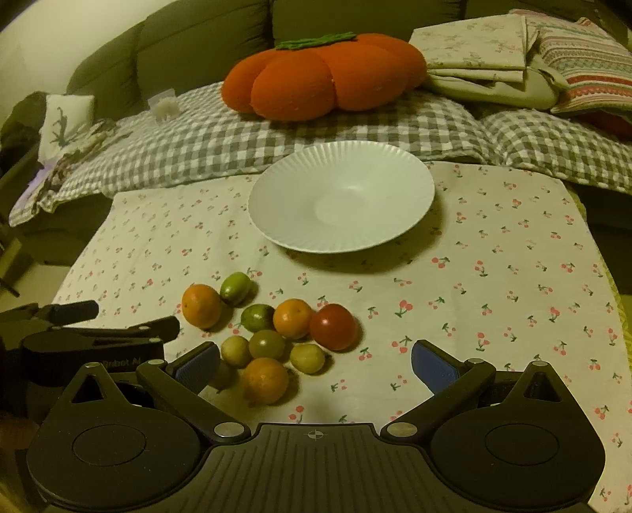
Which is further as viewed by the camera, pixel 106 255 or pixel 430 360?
pixel 106 255

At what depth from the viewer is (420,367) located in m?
0.12

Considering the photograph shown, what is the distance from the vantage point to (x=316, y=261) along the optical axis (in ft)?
1.00

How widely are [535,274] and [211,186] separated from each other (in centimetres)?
46.6

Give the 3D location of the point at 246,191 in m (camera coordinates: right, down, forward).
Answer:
(-0.103, -0.119, 0.408)

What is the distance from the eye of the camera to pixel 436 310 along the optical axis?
24.5 cm

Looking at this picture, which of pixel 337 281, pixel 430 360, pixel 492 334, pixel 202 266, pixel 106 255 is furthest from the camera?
pixel 106 255

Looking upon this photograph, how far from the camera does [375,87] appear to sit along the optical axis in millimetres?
347

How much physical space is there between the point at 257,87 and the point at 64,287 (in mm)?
457

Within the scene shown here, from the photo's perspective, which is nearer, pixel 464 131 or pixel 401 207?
pixel 401 207

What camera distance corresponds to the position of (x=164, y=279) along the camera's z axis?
332mm

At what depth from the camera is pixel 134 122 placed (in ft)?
2.53

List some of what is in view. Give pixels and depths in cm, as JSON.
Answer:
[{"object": "checked blanket", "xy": [198, 134], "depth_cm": 45.7}, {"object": "olive-green fruit", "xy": [267, 344], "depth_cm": 23.5}, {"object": "pale yellow fruit", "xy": [236, 350], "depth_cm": 23.7}, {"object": "large orange", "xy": [200, 306], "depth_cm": 25.6}, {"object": "red tomato", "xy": [333, 326], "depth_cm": 22.9}, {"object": "white ribbed plate", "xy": [277, 221], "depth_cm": 31.8}]

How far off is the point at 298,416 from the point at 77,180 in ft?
2.64

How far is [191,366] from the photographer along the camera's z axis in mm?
99

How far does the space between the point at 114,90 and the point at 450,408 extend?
1384 mm

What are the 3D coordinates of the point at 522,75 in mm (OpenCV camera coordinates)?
(359, -346, 331)

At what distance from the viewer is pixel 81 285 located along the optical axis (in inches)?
14.26
